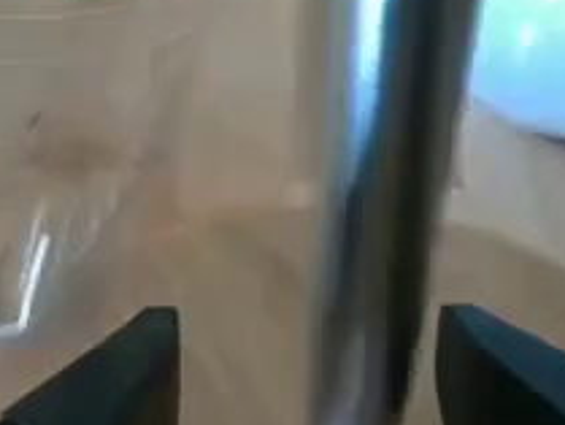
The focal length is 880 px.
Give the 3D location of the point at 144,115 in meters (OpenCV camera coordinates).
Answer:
(-0.040, -0.028, 0.247)

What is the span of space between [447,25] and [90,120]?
187 millimetres

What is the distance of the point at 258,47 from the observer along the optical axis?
0.879 feet

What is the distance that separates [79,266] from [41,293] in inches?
0.44

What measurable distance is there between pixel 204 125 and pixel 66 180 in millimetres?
41

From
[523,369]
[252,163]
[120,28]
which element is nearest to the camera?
[523,369]

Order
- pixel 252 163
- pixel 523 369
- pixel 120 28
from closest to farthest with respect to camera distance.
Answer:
pixel 523 369
pixel 252 163
pixel 120 28

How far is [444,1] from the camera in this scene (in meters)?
0.072

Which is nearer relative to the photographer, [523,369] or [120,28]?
[523,369]

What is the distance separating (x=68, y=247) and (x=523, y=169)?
0.387 feet

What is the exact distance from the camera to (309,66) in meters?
0.261

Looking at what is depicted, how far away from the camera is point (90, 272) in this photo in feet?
0.687

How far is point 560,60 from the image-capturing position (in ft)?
0.643

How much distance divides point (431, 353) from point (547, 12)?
0.077m

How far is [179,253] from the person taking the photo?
213mm

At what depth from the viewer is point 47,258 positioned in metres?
0.212

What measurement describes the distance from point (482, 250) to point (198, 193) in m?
0.072

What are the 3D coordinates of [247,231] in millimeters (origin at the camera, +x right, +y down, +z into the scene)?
(-9, 5, 218)

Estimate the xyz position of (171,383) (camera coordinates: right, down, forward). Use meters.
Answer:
(-0.012, 0.018, 0.090)

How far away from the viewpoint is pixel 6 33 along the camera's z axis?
0.903 feet

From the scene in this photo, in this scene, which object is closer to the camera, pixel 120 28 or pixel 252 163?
pixel 252 163

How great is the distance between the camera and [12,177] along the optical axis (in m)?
0.232

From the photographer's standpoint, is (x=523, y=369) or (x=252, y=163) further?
(x=252, y=163)
